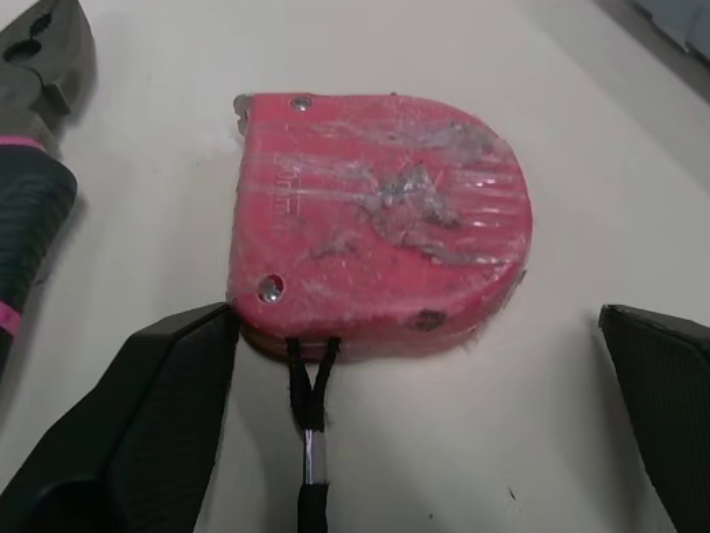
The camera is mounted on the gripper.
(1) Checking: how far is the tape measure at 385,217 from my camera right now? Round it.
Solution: 10cm.
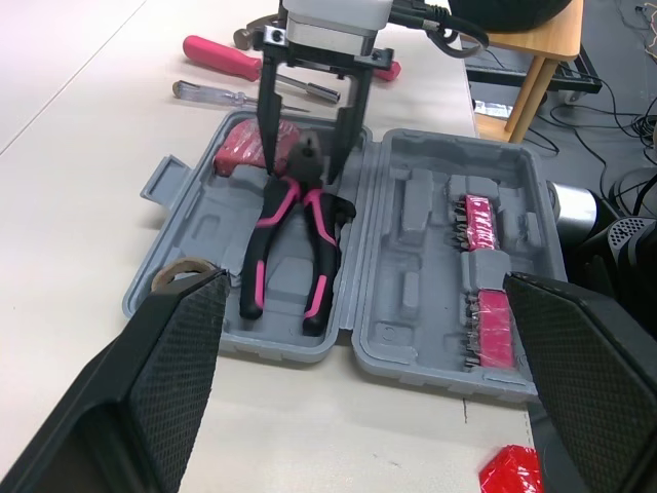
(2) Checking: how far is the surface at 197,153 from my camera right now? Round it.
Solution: 32cm.
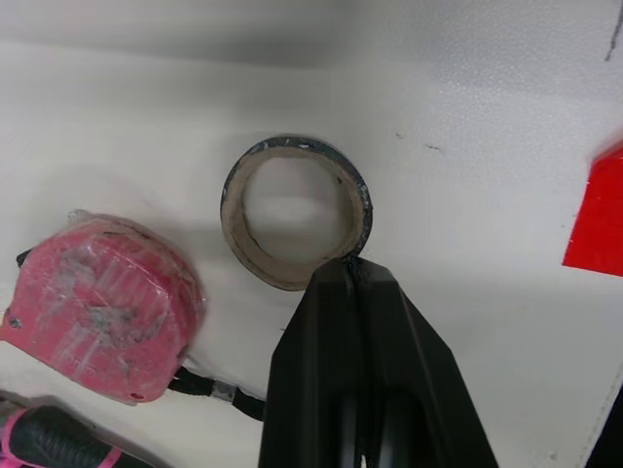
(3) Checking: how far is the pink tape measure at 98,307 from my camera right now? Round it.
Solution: 11cm.
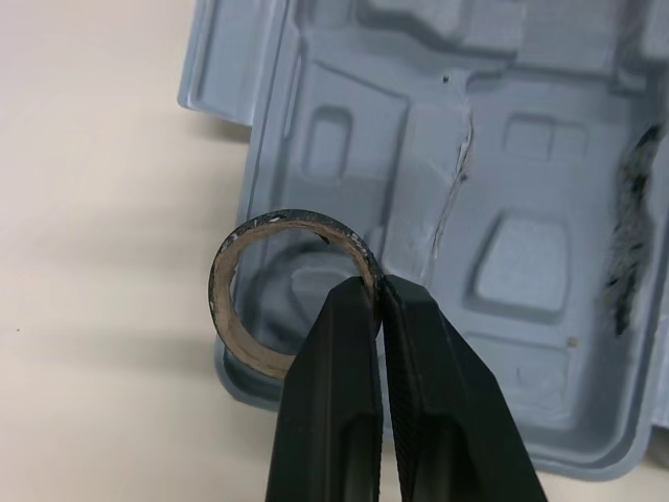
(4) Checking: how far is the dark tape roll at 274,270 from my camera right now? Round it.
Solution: 12cm.
